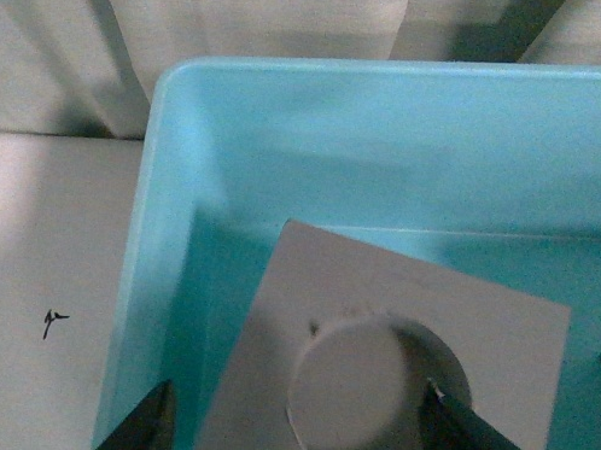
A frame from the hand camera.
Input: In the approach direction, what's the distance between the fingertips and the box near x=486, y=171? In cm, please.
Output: Approx. 11.7 cm
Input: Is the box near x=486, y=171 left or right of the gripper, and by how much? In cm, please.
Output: Right by 9.2 cm
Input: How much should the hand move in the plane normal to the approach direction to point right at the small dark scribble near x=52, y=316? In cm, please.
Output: Left by 10.6 cm, down by 6.7 cm
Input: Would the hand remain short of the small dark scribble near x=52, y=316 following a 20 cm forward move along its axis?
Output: No
